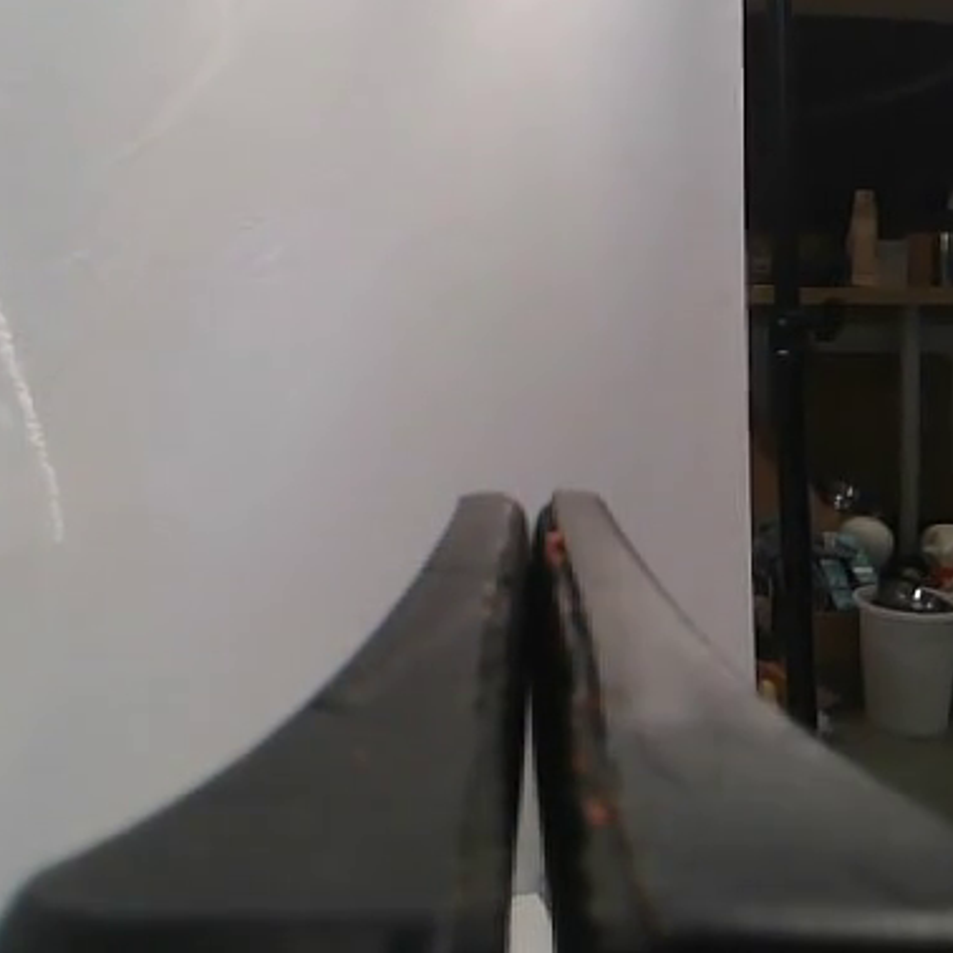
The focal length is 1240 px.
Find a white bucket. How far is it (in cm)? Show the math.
Pixel: (906, 651)
Edges: (897, 731), (912, 614)
Size in pixels = √((912 - 897)² + (731 - 614)²) = 118 px
Real size ≈ 28.0 cm
Distance = focal length × real size / size in pixels = 1240 × 28.0 / 118 = 294.2 cm
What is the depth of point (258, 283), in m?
0.69
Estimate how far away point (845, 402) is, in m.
3.52
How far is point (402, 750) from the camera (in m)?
0.07
